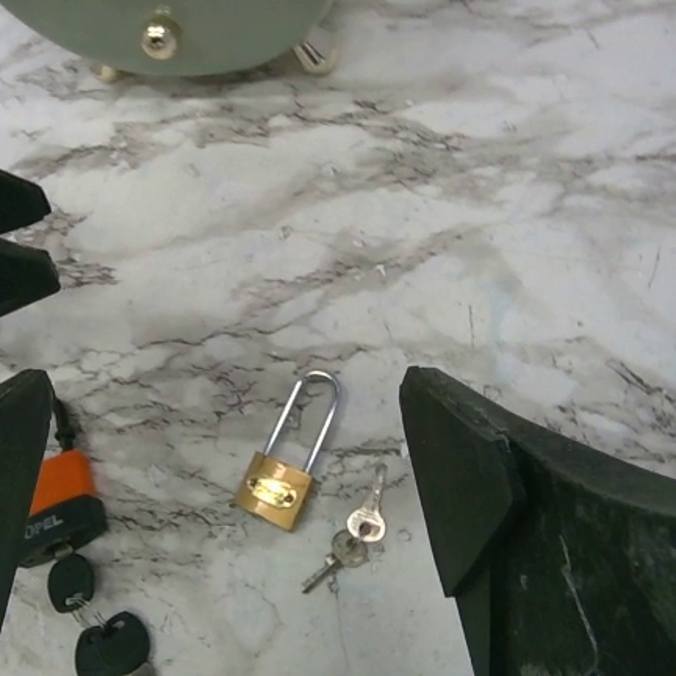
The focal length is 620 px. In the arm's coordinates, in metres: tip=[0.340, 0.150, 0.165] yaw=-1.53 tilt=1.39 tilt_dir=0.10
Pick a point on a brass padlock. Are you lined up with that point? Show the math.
Brass padlock: at (284, 473)
Where the gripper would land, going straight down: (337, 495)
Error right in the picture ≈ -0.022 m
Error up in the picture ≈ 0.010 m
Picture right, in the arm's axes = (cos(yaw), sin(yaw)) = (cos(-1.53), sin(-1.53)) = (0.041, -0.999)
Picture up, in the arm's axes = (-sin(yaw), cos(yaw)) = (0.999, 0.041)
Move = error right × picture right + error up × picture up = -0.022 × (0.041, -0.999) + 0.010 × (0.999, 0.041) = (0.009, 0.022) m
New position = tip + move = (0.340, 0.150) + (0.009, 0.022) = (0.349, 0.172) m
Length of the move = √(0.009² + 0.022²) = 0.024 m
Lined up (within 0.02 m)? 0.024 ≥ 0.02, so no
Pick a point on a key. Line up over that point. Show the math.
Key: at (71, 581)
Where the gripper would land, going straight down: (337, 495)
Error right in the picture ≈ -0.122 m
Error up in the picture ≈ -0.032 m
Picture right, in the arm's axes = (cos(yaw), sin(yaw)) = (cos(-1.53), sin(-1.53)) = (0.041, -0.999)
Picture up, in the arm's axes = (-sin(yaw), cos(yaw)) = (0.999, 0.041)
Move = error right × picture right + error up × picture up = -0.122 × (0.041, -0.999) + (-0.032) × (0.999, 0.041) = (-0.037, 0.121) m
New position = tip + move = (0.340, 0.150) + (-0.037, 0.121) = (0.303, 0.271) m
Length of the move = √((-0.037)² + 0.121²) = 0.127 m
Lined up already (within 0.02 m)? 0.127 ≥ 0.02, so no
